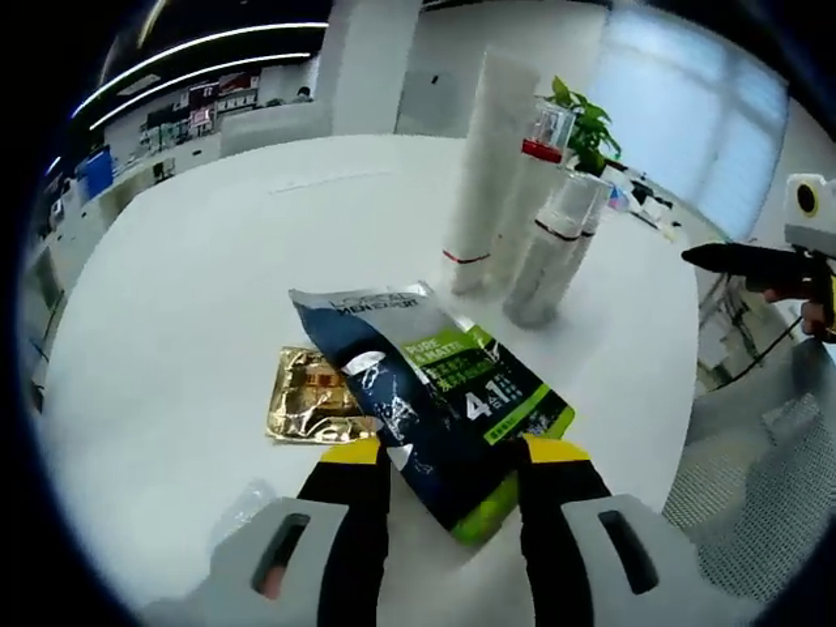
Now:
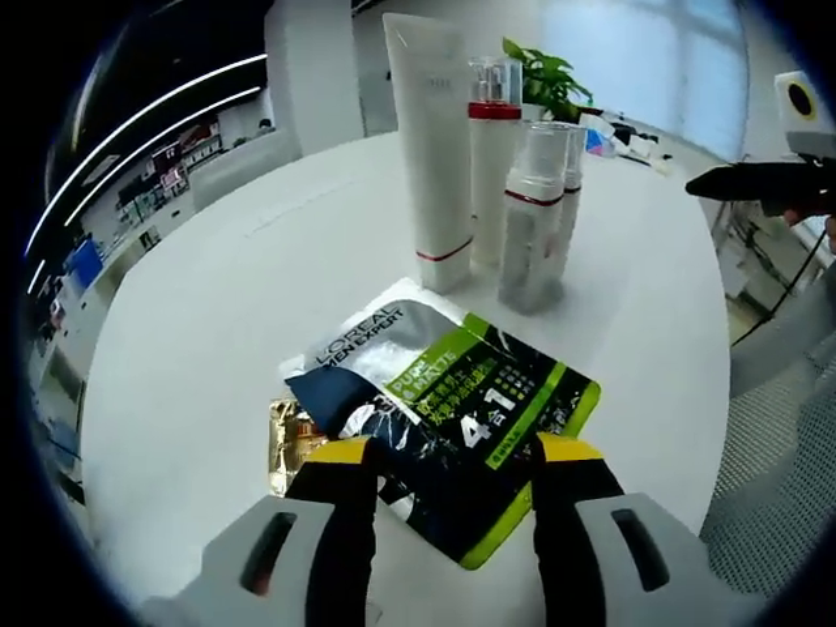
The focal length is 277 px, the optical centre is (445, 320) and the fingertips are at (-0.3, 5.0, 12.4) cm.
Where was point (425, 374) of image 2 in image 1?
[436, 350]
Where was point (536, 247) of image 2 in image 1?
[547, 273]
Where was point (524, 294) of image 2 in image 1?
[526, 310]
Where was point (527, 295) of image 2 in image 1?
[528, 312]
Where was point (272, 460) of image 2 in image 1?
[274, 401]
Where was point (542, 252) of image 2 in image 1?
[551, 279]
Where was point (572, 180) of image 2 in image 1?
[590, 226]
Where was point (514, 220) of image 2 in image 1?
[537, 246]
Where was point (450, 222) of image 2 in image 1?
[481, 235]
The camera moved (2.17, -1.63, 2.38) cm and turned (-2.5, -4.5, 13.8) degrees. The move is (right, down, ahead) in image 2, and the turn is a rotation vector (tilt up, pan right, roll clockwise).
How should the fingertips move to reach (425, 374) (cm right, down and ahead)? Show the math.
Match in image 1: (436, 350)
Lens distortion: small
With the camera's turn undone = (436, 350) rotated by (2.5, 4.5, -13.8) degrees = (464, 337)
Shift in x = 464 - 425 = 39 px
Pixels from centre = 464 - 445 = 19 px
Depth = (focal length * move right - pixels from centre * move ahead) / shift = (277 * 2.17 - 19 * 2.38) / 39 = (601.09 - 45.22) / 39 = 555.87 / 39 = 14.3 cm
Right of the camera = (x - centre x) * depth / focal length = (425 - 445) * 14.3 / 277 = -1.0 cm
Down from the camera = (y - centre y) * depth / focal length = (374 - 320) * 14.3 / 277 = 2.8 cm
Offset = (right, down, depth) - fingertips = (-1.0, 2.8, 14.3) - (-0.3, 5.0, 12.4) = (-0.7, -2.2, 1.9) cm
Between the fingers? no
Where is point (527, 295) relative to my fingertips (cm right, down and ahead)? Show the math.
Match in image 1: (528, 312)
Lens distortion: small
With the camera's turn undone = (528, 312) rotated by (2.5, 4.5, -13.8) degrees = (547, 277)
Shift in x = 547 - 527 = 20 px
Pixels from centre = 547 - 445 = 102 px
Depth = (focal length * move right - pixels from centre * move ahead) / shift = (277 * 2.17 - 102 * 2.38) / 20 = (601.09 - 242.76) / 20 = 358.33 / 20 = 17.9 cm
Right of the camera ≈ 5.5 cm
Down from the camera ≈ -1.7 cm
Offset = (right, down, depth) - fingertips = (5.5, -1.7, 17.9) - (-0.3, 5.0, 12.4) = (5.8, -6.7, 5.5) cm
Between the fingers? no
